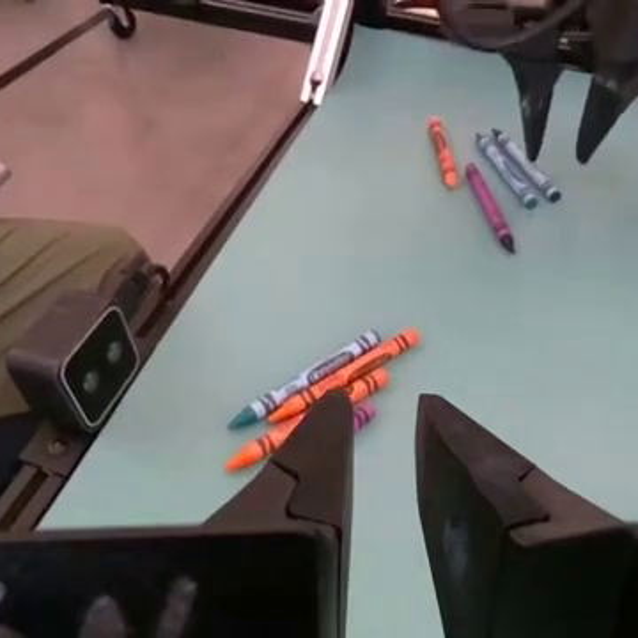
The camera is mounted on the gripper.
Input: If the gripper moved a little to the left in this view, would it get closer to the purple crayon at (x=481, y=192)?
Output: no
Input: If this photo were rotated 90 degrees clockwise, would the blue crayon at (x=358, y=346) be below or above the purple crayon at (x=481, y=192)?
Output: above
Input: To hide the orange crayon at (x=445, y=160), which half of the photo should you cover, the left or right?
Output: right
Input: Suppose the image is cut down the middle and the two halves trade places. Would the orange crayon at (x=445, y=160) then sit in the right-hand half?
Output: no
